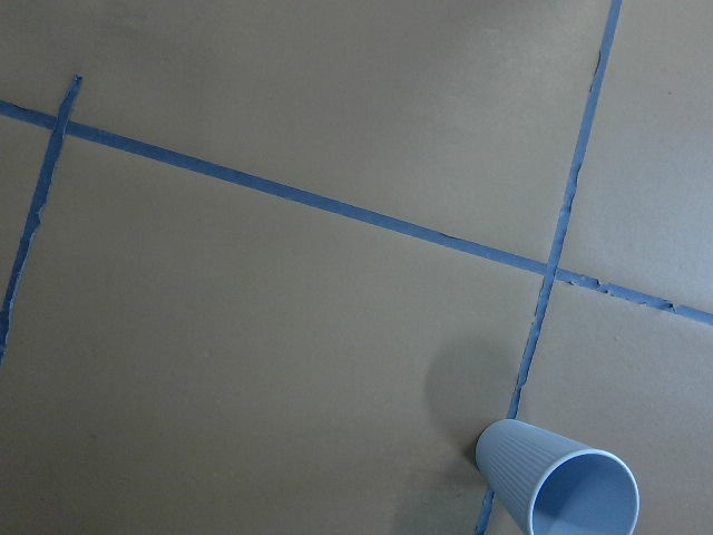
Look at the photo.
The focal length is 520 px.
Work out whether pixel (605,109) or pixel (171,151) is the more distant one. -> pixel (605,109)
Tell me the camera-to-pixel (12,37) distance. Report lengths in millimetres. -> around 362 mm
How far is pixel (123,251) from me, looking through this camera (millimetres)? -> around 381 mm
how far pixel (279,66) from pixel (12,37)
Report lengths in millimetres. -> around 186 mm
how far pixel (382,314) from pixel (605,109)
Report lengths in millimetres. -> around 268 mm
